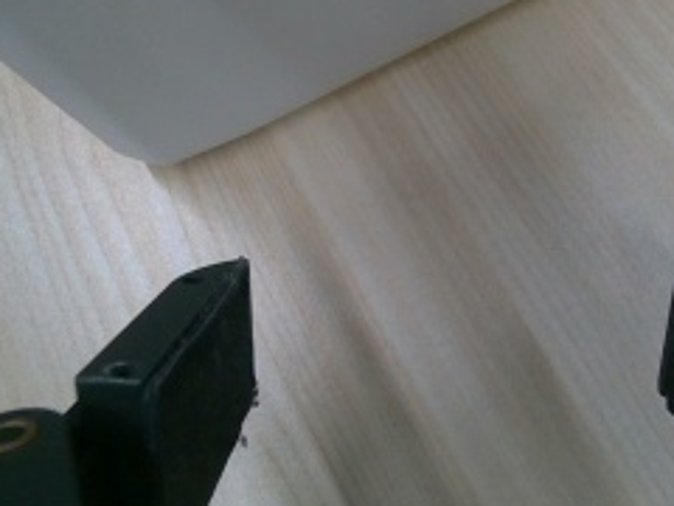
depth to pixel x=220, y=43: 10.9 centimetres
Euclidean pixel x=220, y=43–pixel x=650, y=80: 10.2 centimetres
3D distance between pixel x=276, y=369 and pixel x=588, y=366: 6.8 centimetres
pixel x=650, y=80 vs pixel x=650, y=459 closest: Pixel x=650, y=459
